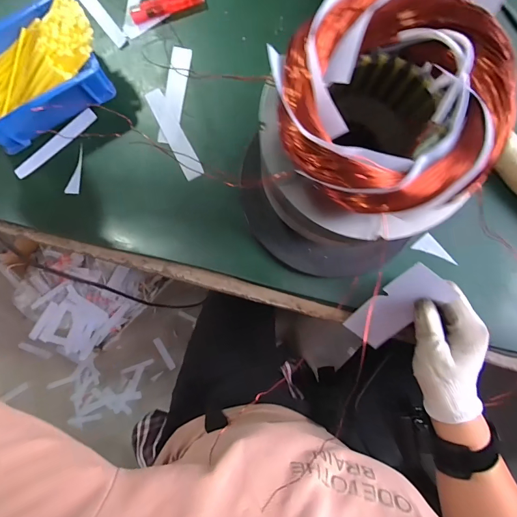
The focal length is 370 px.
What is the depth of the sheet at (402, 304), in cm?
35.8
